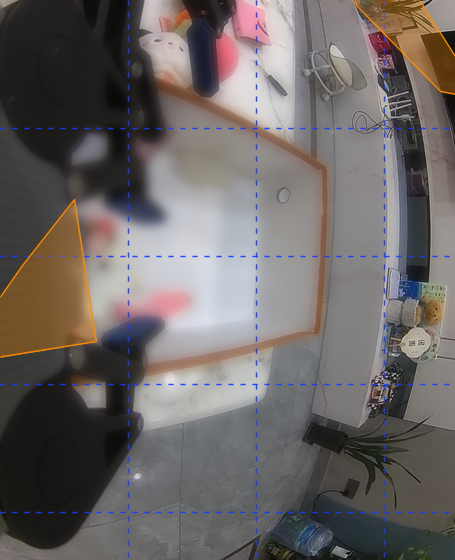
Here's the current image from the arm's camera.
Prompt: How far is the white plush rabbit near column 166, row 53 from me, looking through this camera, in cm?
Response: 21.5

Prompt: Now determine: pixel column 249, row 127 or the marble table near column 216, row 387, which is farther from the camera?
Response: marble table near column 216, row 387

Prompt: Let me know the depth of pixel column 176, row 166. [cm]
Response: 31.0

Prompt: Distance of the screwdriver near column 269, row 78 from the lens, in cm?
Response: 41.6

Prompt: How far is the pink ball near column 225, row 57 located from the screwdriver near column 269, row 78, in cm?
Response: 18.8

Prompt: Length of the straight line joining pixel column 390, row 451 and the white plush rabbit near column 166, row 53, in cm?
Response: 177.3

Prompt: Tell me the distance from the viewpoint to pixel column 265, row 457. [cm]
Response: 120.0

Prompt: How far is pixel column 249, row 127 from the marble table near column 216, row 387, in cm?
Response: 33.2

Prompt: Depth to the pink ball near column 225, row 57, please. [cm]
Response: 27.1

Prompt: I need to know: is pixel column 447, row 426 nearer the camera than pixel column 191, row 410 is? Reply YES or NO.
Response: NO.

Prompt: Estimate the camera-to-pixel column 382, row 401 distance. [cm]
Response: 122.9

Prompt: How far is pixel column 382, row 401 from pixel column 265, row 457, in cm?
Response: 65.4

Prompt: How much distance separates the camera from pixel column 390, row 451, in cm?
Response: 116.1

